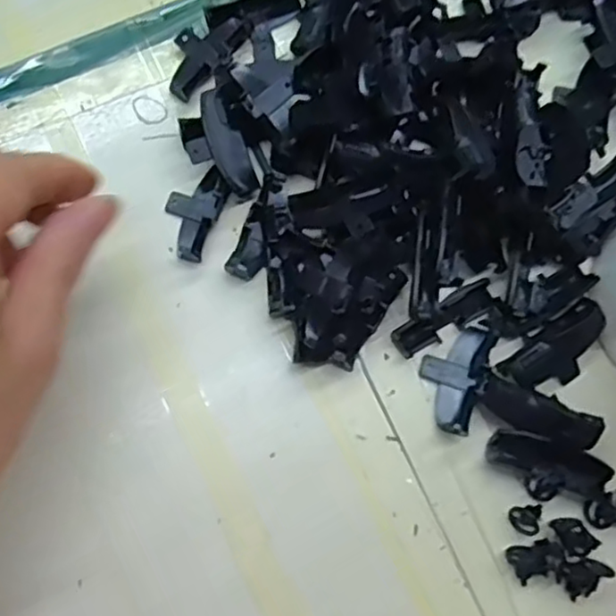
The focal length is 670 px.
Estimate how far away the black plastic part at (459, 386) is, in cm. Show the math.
Edge pixels: (478, 322), (442, 430)
True size ≈ 4.1 cm
Apparent size = √((478 - 442)² + (430 - 322)²) = 114 px
Distance from the camera = focal length × true size / apparent size = 670 × 4.1 / 114 = 24.1 cm
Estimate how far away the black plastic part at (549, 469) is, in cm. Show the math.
Edge pixels: (486, 443), (611, 480)
True size ≈ 4.6 cm
Apparent size = √((611 - 486)² + (480 - 443)²) = 130 px
Distance from the camera = focal length × true size / apparent size = 670 × 4.6 / 130 = 23.7 cm
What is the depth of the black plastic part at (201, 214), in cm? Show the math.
Edge pixels: (216, 166), (177, 256)
True size ≈ 3.8 cm
Apparent size = √((216 - 177)² + (256 - 166)²) = 98 px
Distance from the camera = focal length × true size / apparent size = 670 × 3.8 / 98 = 26.0 cm
